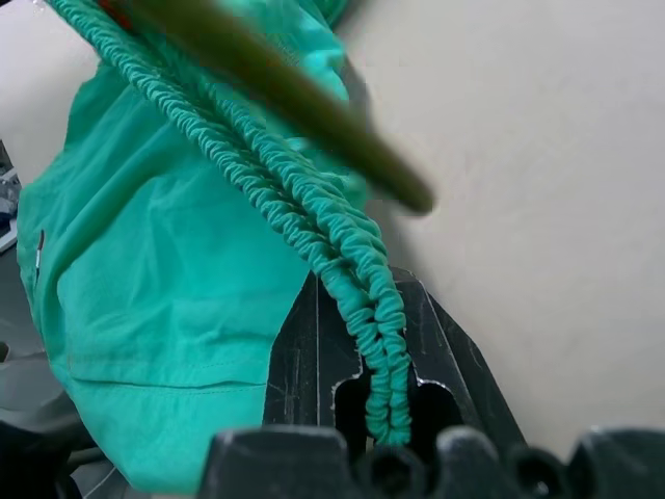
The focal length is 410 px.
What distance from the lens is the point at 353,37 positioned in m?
0.242

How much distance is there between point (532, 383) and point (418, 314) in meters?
0.082

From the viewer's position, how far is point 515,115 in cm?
17.9

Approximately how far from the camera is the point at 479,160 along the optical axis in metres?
0.174

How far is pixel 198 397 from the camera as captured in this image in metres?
0.123

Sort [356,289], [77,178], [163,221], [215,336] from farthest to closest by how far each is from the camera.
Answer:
[77,178], [163,221], [215,336], [356,289]

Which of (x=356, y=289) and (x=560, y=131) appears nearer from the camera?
(x=356, y=289)

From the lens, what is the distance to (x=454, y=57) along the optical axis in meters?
0.208

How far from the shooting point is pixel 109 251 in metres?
0.178

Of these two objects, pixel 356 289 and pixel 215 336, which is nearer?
pixel 356 289

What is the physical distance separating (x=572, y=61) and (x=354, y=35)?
0.119m

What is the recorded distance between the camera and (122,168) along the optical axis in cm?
19.3

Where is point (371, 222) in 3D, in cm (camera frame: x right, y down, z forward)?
(0.7, -0.5, 7.4)

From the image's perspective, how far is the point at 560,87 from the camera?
0.584 ft

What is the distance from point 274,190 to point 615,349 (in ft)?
0.382

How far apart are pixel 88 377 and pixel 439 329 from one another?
13.5 cm

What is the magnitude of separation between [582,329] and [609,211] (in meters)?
0.046

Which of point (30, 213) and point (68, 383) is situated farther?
point (30, 213)

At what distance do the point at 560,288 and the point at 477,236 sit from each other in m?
0.034

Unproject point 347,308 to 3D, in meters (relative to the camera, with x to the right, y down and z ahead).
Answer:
(0.003, 0.009, 0.066)

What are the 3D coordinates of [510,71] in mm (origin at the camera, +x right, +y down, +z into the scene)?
(85, -84, 192)

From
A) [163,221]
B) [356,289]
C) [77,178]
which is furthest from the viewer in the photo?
[77,178]

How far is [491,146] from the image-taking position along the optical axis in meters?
0.175
